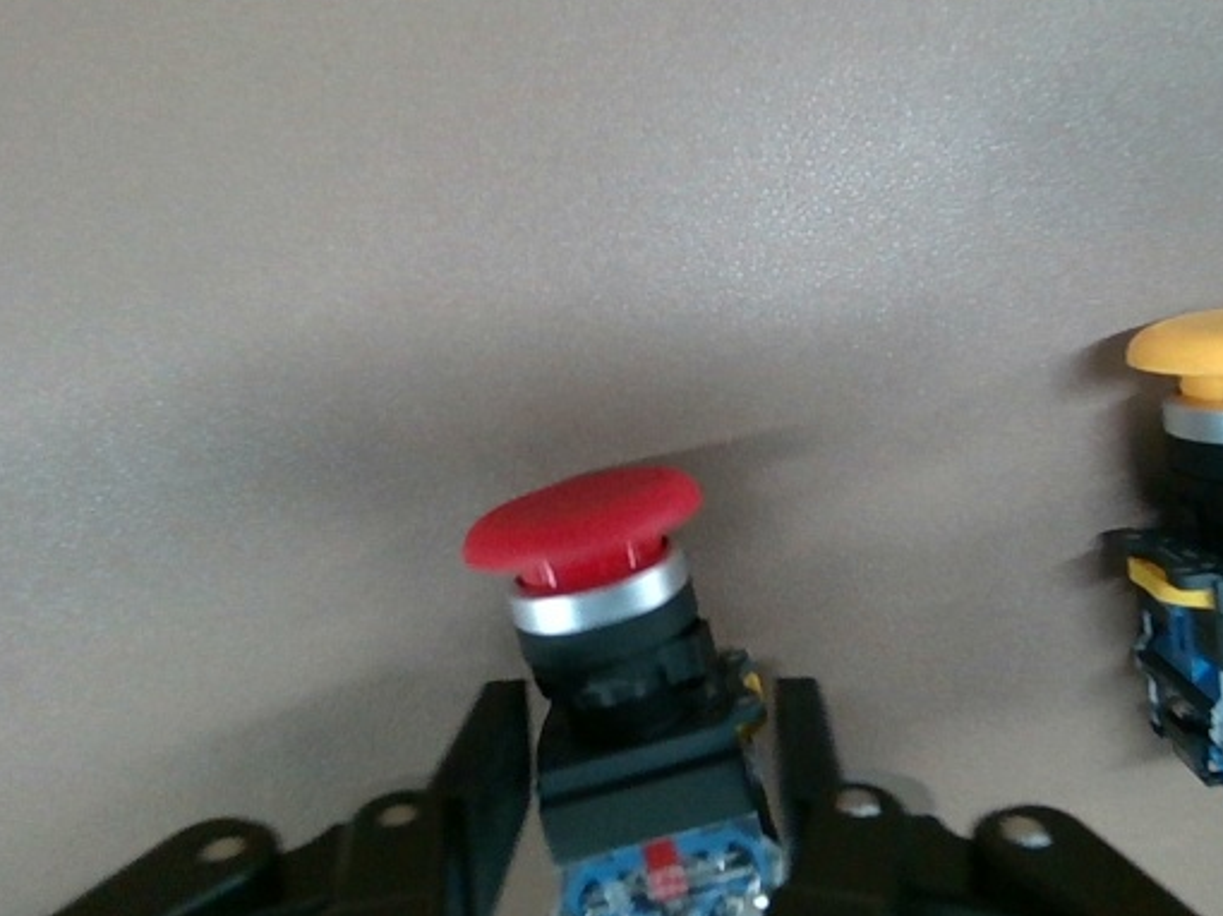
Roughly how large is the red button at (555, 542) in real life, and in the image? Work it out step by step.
Actual size ≈ 3.7 cm
Endpoints: (477, 568), (700, 494)
Size in pixels = √((700 - 477)² + (568 - 494)²) = 235 px
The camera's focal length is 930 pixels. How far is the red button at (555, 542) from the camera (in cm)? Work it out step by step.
Distance = focal length · actual size / size in pixels = 930 · 3.7 / 235 = 14.6 cm
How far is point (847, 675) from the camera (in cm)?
17.2
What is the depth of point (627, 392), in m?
0.167
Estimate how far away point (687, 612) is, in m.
0.149
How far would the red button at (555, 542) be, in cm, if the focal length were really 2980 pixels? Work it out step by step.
Distance = focal length · actual size / size in pixels = 2980 · 3.7 / 235 = 46.9 cm
